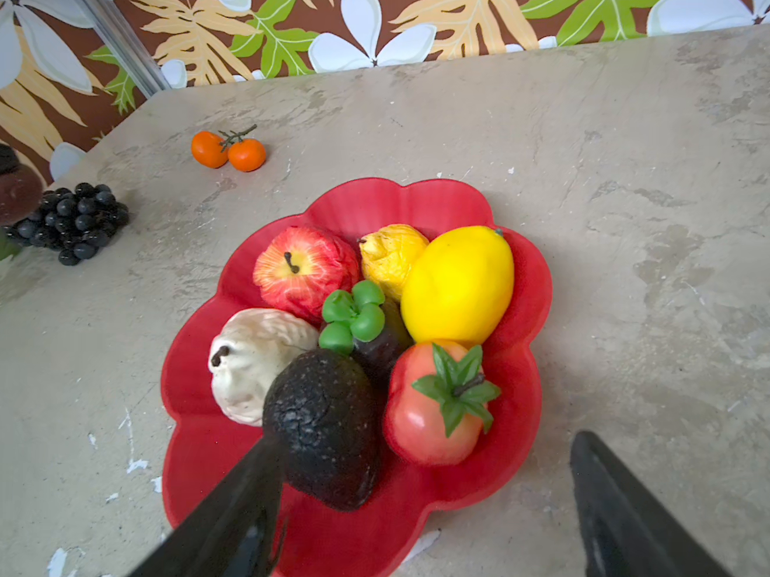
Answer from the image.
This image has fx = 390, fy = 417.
**Question:** If the image is covered over from the top downward, is the avocado hidden before the big lemon seen at (458, 284)?
A: no
B: yes
**Answer:** A

**Question:** If rows were numbered upward starting from the bottom edge, which of the strawberry seen at (410, 417) or the big lemon seen at (458, 284) would be in a higher-numbered row?
A: the strawberry
B: the big lemon
**Answer:** B

**Question:** If a line-scan sensor read this frame column by column starting from the left edge, which would it capture first, the apple or the big lemon seen at (458, 284)?
A: the big lemon
B: the apple
**Answer:** B

**Question:** Assuming the small lemon seen at (391, 251) and the avocado were identical in real size, which would cover fewer pixels, the small lemon seen at (391, 251) or the avocado?
A: the small lemon
B: the avocado
**Answer:** A

